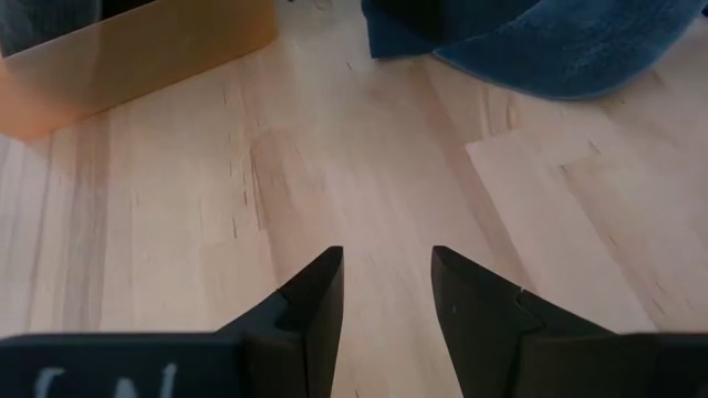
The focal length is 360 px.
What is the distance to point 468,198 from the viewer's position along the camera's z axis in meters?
0.22

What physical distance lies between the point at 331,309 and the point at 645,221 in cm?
20.3

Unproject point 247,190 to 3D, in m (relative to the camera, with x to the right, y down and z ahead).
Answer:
(-0.075, -0.008, 0.244)

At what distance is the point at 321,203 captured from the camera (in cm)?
23.1

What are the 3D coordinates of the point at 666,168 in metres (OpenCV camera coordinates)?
(0.182, -0.020, 0.208)

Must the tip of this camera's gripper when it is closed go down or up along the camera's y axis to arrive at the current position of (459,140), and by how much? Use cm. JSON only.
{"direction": "up", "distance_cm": 6.0}

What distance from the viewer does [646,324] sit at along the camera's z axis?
0.18 meters

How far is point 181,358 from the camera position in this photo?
3.5 centimetres

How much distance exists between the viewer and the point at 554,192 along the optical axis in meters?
0.21

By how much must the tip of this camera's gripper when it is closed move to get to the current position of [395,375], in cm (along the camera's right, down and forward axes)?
(1.0, 7.0, 7.5)

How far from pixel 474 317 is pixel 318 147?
192 mm

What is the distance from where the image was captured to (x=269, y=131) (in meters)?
0.26

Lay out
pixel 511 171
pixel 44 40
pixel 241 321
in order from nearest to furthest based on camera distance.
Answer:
pixel 241 321 < pixel 511 171 < pixel 44 40

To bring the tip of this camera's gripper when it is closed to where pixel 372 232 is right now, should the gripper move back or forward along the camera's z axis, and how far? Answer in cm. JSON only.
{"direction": "forward", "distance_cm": 10.9}

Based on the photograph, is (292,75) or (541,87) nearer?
(541,87)

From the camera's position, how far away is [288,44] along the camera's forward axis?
0.30 metres

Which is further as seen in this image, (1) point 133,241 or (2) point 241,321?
(1) point 133,241

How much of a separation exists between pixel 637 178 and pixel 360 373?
195mm

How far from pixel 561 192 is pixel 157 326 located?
0.25m

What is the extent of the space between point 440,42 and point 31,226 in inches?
12.91

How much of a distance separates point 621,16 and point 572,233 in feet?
0.46

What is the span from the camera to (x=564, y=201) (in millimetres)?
209

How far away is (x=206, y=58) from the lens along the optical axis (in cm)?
28.7

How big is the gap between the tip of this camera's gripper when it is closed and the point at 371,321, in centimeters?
9.9

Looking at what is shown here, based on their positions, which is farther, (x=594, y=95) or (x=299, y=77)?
(x=299, y=77)

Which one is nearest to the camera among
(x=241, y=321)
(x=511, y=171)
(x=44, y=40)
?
(x=241, y=321)

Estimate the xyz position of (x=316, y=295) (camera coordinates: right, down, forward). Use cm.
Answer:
(-0.8, 1.9, 7.3)
